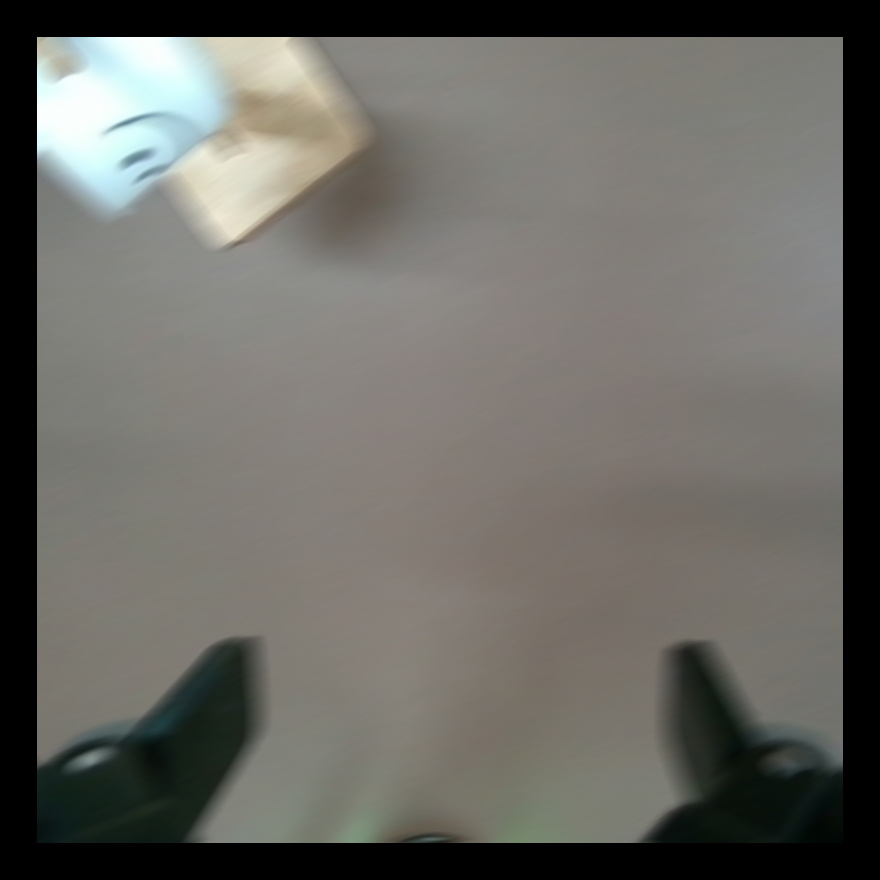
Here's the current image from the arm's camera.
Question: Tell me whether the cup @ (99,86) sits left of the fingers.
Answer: Yes.

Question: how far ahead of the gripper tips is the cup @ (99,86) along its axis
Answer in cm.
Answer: Approx. 15.3 centimeters.

